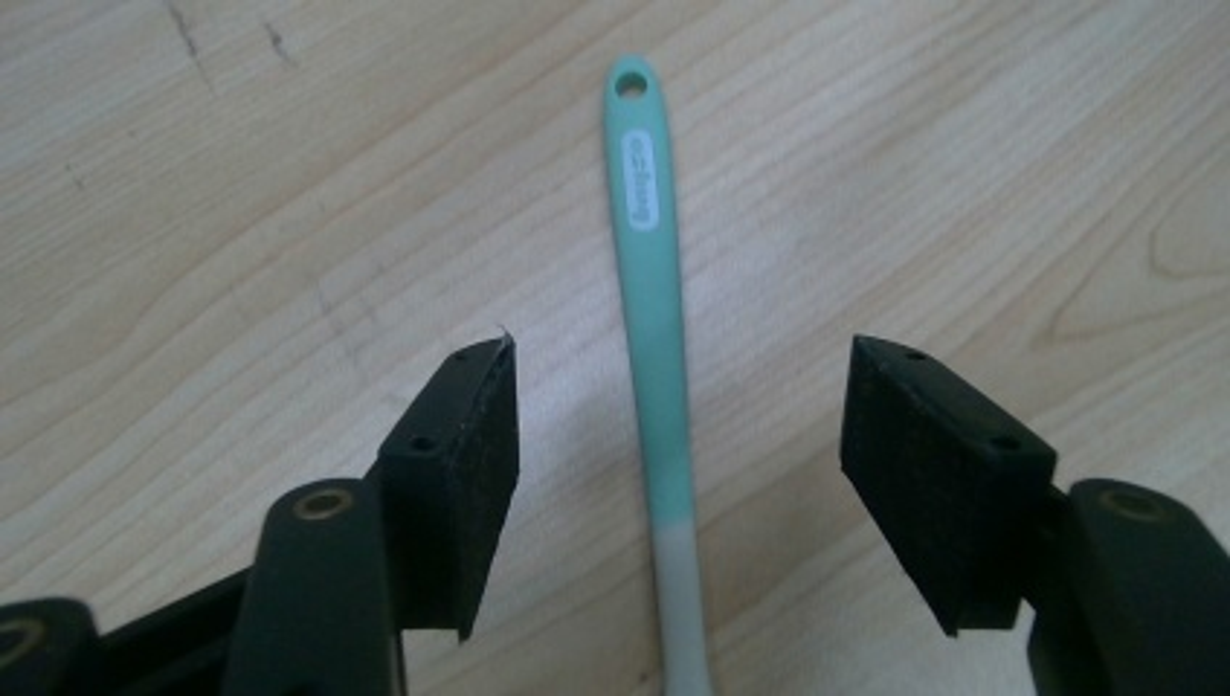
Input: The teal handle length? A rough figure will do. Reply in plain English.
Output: The real-world length of the teal handle comes to approximately 0.11 meters.
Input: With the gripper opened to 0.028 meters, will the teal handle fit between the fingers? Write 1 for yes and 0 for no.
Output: 1
